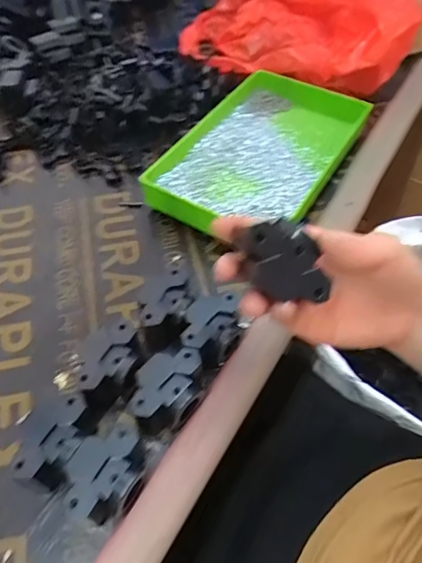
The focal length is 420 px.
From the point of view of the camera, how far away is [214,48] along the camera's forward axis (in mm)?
628

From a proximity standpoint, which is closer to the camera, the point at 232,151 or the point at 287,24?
the point at 232,151

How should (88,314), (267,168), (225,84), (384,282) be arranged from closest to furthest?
1. (384,282)
2. (88,314)
3. (267,168)
4. (225,84)

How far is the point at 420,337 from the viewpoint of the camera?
0.936ft

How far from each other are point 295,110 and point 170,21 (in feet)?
1.052

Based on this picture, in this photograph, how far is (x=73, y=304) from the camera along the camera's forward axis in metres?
0.359

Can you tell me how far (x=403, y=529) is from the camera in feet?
0.965

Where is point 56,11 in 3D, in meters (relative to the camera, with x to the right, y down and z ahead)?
(-0.223, -0.388, 0.602)

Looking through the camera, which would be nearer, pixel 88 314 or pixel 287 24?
pixel 88 314

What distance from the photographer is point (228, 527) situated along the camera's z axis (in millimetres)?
506

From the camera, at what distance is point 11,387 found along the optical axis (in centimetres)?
31.8

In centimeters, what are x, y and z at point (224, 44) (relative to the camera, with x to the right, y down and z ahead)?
(1.9, -33.7, 59.6)

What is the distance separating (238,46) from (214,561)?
66.7cm

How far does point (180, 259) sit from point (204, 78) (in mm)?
258

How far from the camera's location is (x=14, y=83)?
0.491m

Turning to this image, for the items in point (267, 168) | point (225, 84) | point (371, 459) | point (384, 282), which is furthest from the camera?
point (225, 84)

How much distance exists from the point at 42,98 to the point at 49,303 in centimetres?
27.1

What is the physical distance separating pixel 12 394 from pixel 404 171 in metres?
0.899

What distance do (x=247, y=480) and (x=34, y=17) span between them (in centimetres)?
69.0

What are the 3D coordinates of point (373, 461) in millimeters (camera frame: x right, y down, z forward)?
(187, 207, 481)

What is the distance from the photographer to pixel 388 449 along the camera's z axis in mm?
475

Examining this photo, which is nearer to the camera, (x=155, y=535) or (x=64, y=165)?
(x=155, y=535)

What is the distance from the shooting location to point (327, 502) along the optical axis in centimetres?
49.5
